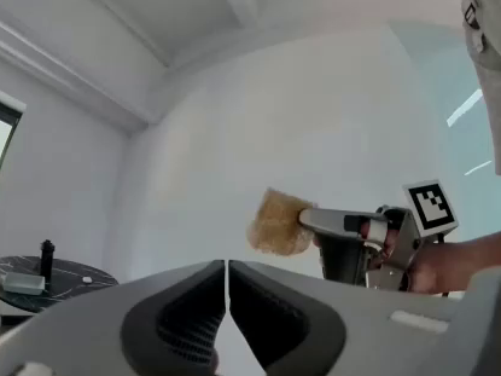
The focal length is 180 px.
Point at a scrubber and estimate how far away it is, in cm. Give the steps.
Position in the image: (277, 224)
Edges: (273, 254), (294, 195)
Span in pixels = √((294 - 273)² + (254 - 195)²) = 63 px
Actual span ≈ 8.2 cm
Distance from the camera = focal length · actual span / span in pixels = 180 · 8.2 / 63 = 23.4 cm
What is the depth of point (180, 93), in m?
1.69
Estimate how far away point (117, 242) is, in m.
1.39
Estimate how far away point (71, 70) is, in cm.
102.3
